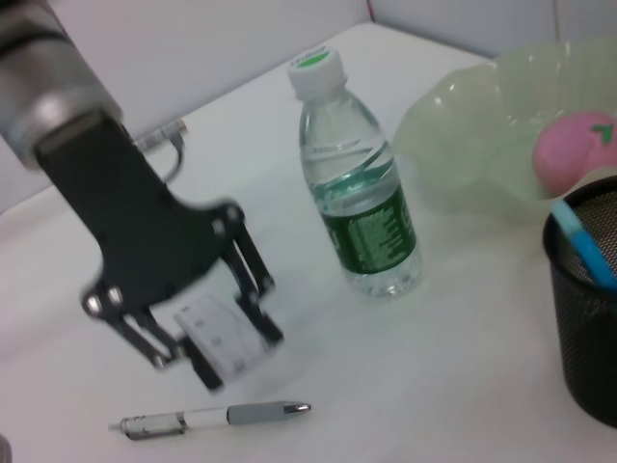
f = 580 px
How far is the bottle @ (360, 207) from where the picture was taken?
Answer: ~37.2 cm
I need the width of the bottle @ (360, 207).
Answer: ~5.8 cm
